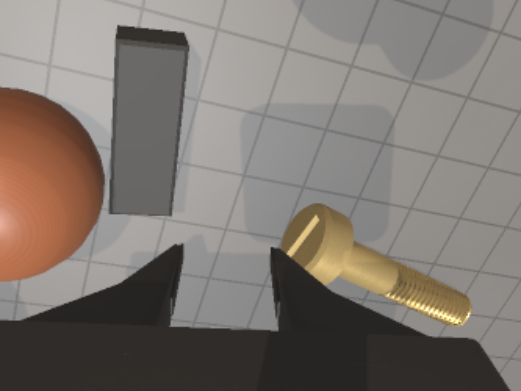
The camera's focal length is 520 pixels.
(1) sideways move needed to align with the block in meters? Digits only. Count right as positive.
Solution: -0.025
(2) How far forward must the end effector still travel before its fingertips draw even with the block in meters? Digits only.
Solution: 0.007
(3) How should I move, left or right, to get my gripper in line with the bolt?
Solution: right
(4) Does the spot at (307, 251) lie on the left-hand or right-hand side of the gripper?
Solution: right
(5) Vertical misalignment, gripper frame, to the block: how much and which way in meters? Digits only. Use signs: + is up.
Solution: 0.042
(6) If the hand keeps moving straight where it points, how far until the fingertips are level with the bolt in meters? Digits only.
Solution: 0.015
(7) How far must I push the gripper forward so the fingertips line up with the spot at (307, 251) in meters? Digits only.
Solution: 0.020
